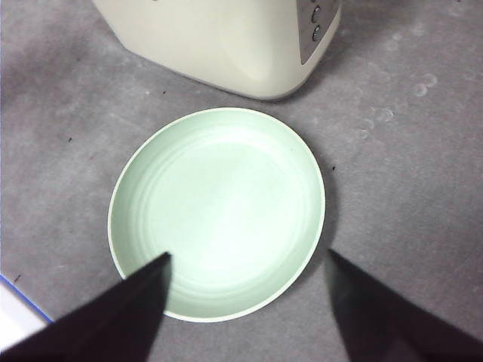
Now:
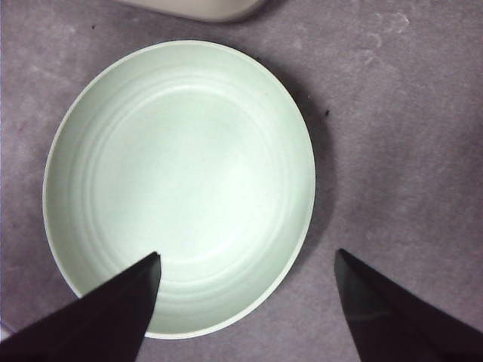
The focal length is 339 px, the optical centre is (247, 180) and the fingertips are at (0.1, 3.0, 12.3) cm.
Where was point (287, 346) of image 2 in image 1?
[292, 342]
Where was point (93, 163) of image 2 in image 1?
[151, 187]
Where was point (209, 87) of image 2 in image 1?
[248, 142]
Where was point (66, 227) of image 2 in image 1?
[123, 232]
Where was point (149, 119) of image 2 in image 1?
[200, 159]
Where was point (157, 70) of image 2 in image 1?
[212, 126]
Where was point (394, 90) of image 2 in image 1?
[382, 157]
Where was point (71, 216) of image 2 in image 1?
[127, 225]
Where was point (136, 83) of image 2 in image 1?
[195, 133]
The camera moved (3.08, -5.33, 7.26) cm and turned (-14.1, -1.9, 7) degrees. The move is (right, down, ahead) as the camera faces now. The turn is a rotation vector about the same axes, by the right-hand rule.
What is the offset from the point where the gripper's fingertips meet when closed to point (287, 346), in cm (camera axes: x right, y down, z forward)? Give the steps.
Match in image 1: (292, 342)
Lens distortion: small
Corrected for the turn = (292, 342) rotated by (14.1, 1.9, -7) degrees = (313, 243)
Parallax in y = 243 - 346 = -103 px
Pixels from centre = 243 - 180 = 63 px
Depth = (focal length × move down - pixels from centre × move ahead) / parallax = (339 × (-5.33) - 63 × 7.26) / (-103) = (-1806.87 - 457.38) / (-103) = -2264.25 / (-103) = 22.0 cm
Right of the camera = (x - centre x) × depth / focal length = (287 - 247) × 22.0 / 339 = 2.6 cm
Down from the camera = (y - centre y) × depth / focal length = (346 - 180) × 22.0 / 339 = 10.8 cm
Offset = (right, down, depth) - fingertips = (2.6, 10.8, 22.0) - (0.1, 3.0, 12.3) = (2.5, 7.8, 9.7) cm
Is that point where the fingertips would close? no
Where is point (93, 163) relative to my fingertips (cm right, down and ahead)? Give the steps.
Match in image 1: (151, 187)
Lens distortion: small
Corrected for the turn = (151, 187) rotated by (14.1, 1.9, -7) degrees = (158, 114)
Parallax in x = 158 - 93 = 65 px
Pixels from centre = 158 - 247 = -89 px
Depth = (focal length × move right - pixels from centre × move ahead) / parallax = (339 × 3.08 - (-89) × 7.26) / 65 = (1044.12 - (-646.14)) / 65 = 1690.26 / 65 = 26.0 cm
Right of the camera = (x - centre x) × depth / focal length = (93 - 247) × 26.0 / 339 = -11.8 cm
Down from the camera = (y - centre y) × depth / focal length = (163 - 180) × 26.0 / 339 = -1.3 cm
Offset = (right, down, depth) - fingertips = (-11.8, -1.3, 26.0) - (0.1, 3.0, 12.3) = (-11.9, -4.3, 13.7) cm
Is that point where the fingertips would close? no
